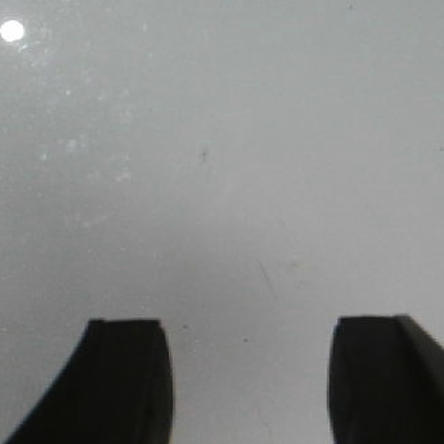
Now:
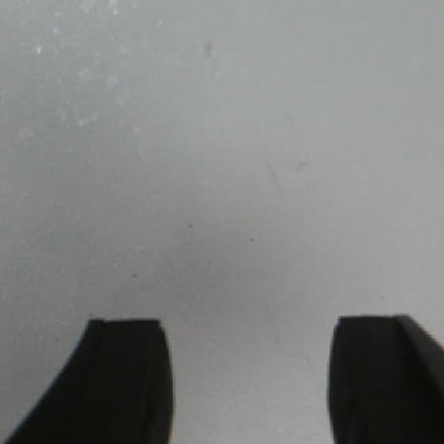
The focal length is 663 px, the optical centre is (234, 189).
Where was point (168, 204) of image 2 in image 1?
[164, 305]
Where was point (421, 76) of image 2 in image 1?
[404, 180]
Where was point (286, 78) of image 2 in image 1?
[277, 183]
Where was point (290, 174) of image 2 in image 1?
[282, 275]
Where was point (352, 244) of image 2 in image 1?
hidden
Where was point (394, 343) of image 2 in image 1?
on the gripper
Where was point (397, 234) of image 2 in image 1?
hidden
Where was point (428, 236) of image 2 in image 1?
hidden
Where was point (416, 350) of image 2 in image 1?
on the gripper
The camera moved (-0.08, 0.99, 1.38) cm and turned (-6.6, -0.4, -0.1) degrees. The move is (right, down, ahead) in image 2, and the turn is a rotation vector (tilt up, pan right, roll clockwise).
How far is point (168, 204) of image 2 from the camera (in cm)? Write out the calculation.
Match in image 1: (164, 305)
Lens distortion: small
With the camera's turn undone = (164, 305) rotated by (6.6, 0.4, 0.1) degrees = (169, 227)
Parallax in y = 227 - 204 = 23 px
Pixels from centre = 227 - 189 = 38 px
Depth = (focal length · move down - pixels from centre · move ahead) / parallax = (663 · 0.99 - 38 · 1.38) / 23 = (656.37 - 52.44) / 23 = 603.93 / 23 = 26.3 cm
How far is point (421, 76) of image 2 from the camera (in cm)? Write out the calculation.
Match in image 1: (404, 180)
Lens distortion: small
With the camera's turn undone = (404, 180) rotated by (6.6, 0.4, 0.1) degrees = (410, 103)
Parallax in y = 103 - 76 = 27 px
Pixels from centre = 103 - 189 = -86 px
Depth = (focal length · move down - pixels from centre · move ahead) / parallax = (663 · 0.99 - (-86) · 1.38) / 27 = (656.37 - (-118.68)) / 27 = 775.05 / 27 = 28.7 cm
